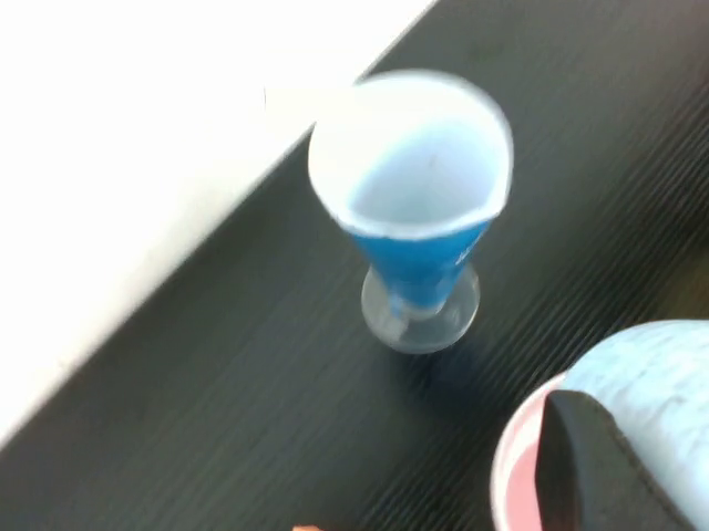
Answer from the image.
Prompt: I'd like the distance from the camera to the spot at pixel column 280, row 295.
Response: 33.4 cm

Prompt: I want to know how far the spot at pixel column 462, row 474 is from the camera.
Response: 28.7 cm

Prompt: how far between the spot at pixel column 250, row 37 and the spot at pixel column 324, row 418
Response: 17.4 cm

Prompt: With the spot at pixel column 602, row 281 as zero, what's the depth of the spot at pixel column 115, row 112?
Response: -5.6 cm

